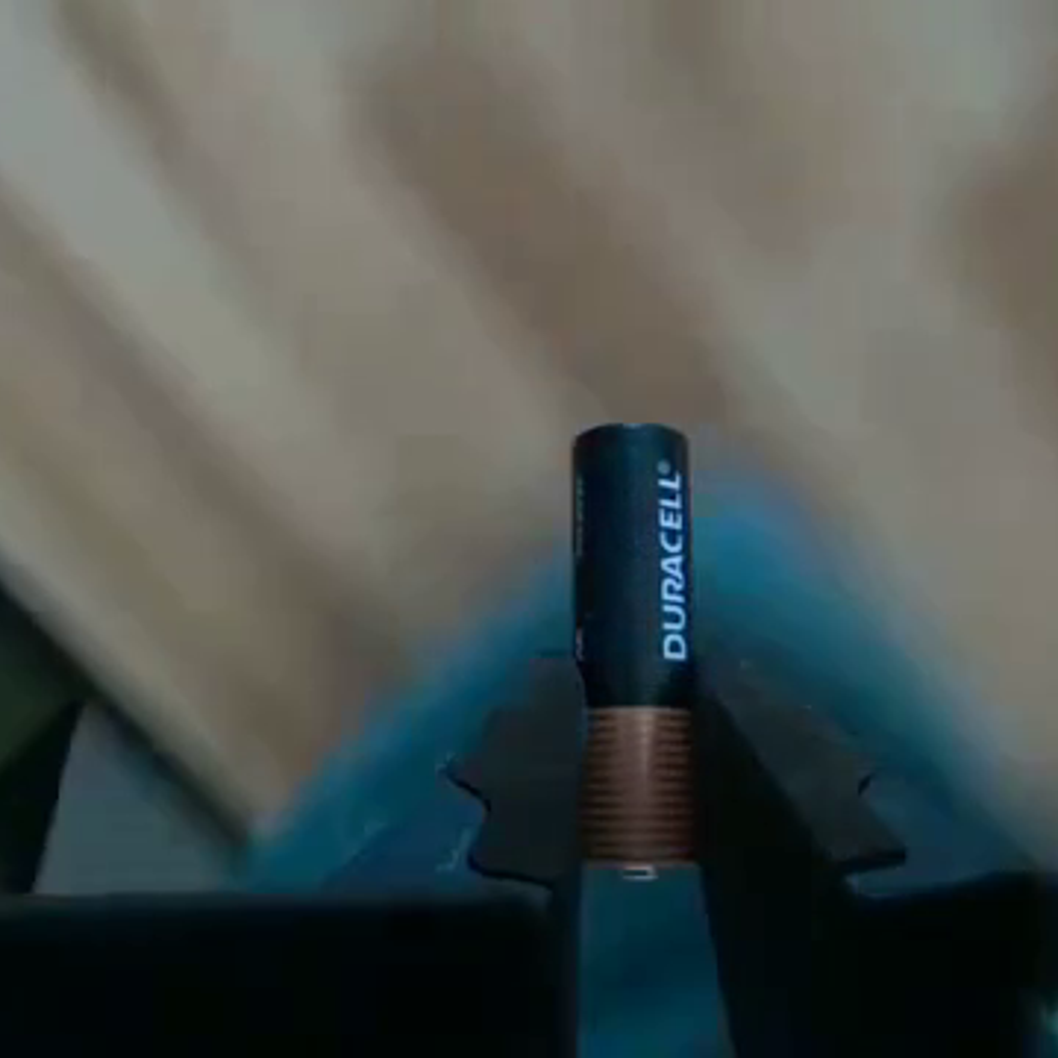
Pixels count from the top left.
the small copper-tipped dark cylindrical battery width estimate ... 0.5 inches
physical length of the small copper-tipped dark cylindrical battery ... 1.9 inches
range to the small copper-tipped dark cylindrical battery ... 4.3 inches
